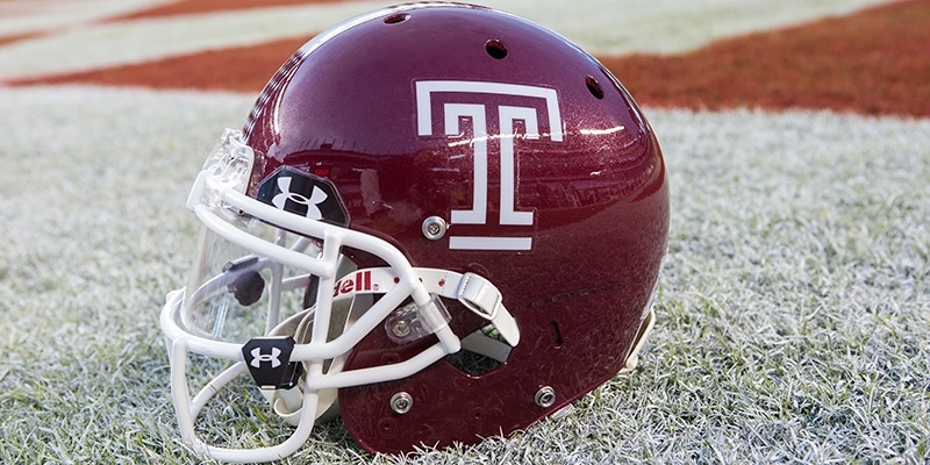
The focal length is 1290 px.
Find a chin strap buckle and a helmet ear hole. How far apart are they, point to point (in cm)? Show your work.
Chin strap buckle: pixel (487, 305), depth: about 69.6 cm
Helmet ear hole: pixel (480, 352), depth: about 81.8 cm
Gap across the image: about 3.7 cm
Depth gap = 81.8 - 69.6 = 12.2 cm
Distance = sqrt(gap across the image^2 + depth gap^2) = sqrt(3.7^2 + 12.2^2) = 12.7 cm
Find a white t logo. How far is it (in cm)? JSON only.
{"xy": [483, 152], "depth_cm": 68.6}
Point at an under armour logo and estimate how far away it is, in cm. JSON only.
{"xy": [303, 195], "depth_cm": 68.6}
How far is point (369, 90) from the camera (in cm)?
69.2
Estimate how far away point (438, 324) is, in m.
0.694
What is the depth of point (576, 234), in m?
0.710
